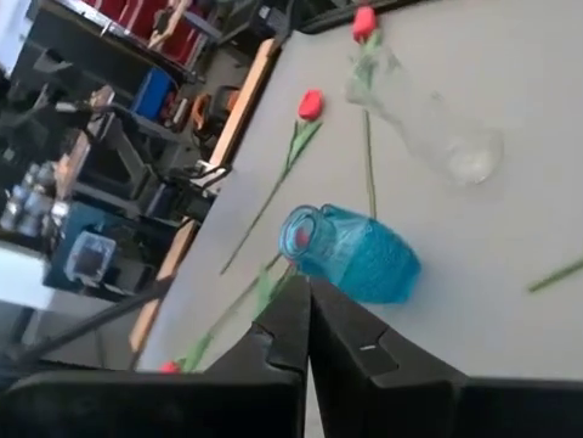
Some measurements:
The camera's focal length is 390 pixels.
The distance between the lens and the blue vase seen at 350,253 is 30cm.
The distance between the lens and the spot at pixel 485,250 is 32cm.
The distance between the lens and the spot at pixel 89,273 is 251cm.
